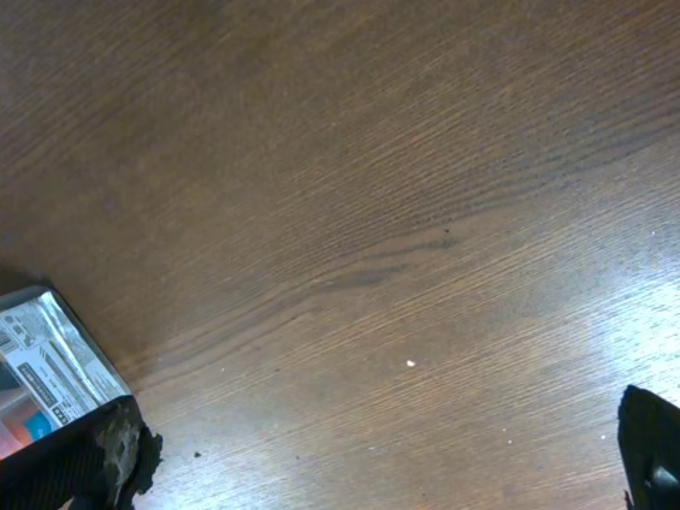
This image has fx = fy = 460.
Q: Report the depth value at the spot at pixel x=652, y=206. (Unit: centimetres)
A: 24.7 cm
Q: Not the pixel distance, the real one: how far is the spot at pixel x=231, y=390 from the spot at pixel x=350, y=247, in centimetres?
A: 13.9 cm
Q: How far is the spot at pixel x=624, y=36 away from the spot at pixel x=497, y=224, in centimetres?
A: 11.6 cm
Q: What's the camera depth reading for the spot at pixel x=458, y=292, in centimetres?
A: 28.2 cm
